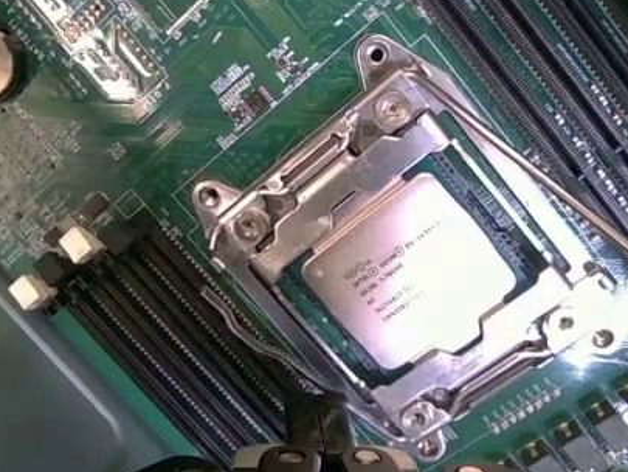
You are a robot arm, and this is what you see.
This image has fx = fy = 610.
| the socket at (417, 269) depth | 158 mm |
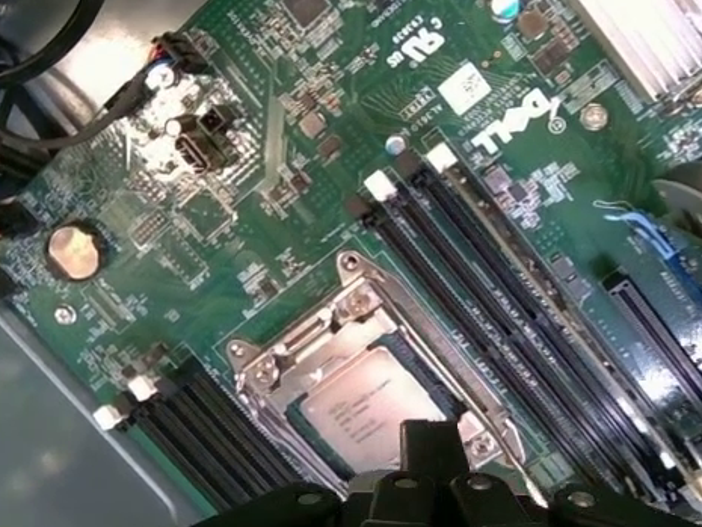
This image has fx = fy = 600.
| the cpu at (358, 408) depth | 217 mm |
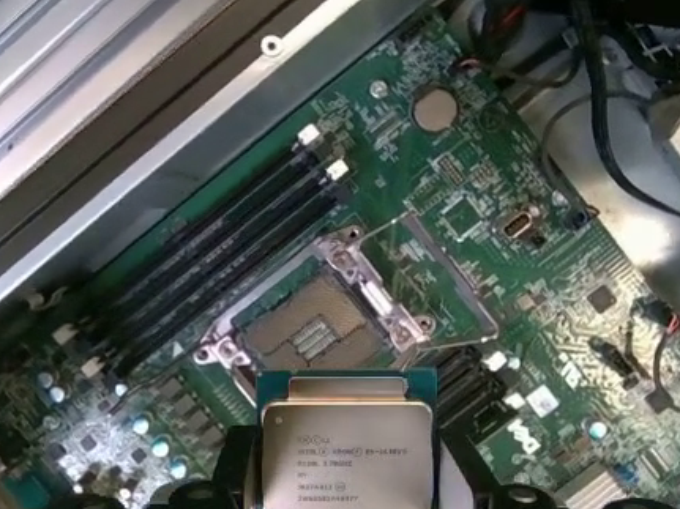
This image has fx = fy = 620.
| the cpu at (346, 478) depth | 142 mm |
